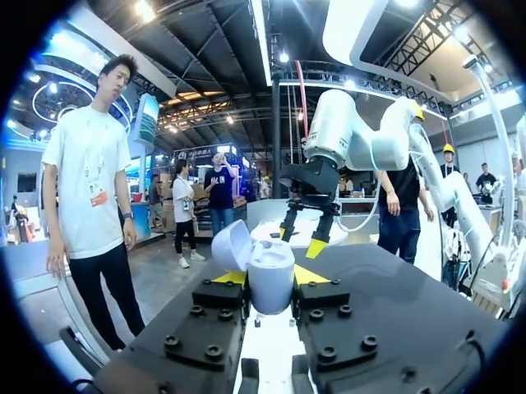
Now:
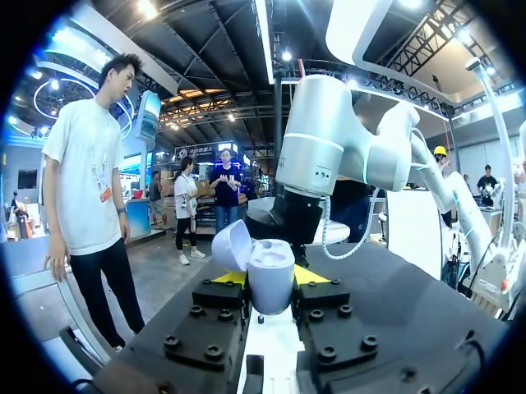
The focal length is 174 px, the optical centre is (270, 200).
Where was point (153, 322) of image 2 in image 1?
[153, 323]
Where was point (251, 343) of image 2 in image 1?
[247, 345]
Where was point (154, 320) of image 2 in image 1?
[154, 321]
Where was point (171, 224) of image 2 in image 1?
[170, 227]
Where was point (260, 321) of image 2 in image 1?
[257, 324]
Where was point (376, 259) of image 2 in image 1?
[375, 260]
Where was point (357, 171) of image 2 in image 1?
moved
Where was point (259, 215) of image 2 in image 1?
moved
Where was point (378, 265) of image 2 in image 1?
[377, 265]
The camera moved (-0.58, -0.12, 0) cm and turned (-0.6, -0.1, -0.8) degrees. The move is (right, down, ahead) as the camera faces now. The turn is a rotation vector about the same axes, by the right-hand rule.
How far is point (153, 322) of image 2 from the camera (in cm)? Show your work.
Match in image 1: (153, 323)
Lens distortion: too large to triangulate
Estimated depth ~ 19.9 cm
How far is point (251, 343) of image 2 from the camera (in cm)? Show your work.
Match in image 1: (247, 345)
Lens distortion: too large to triangulate
Estimated depth ~ 19.1 cm
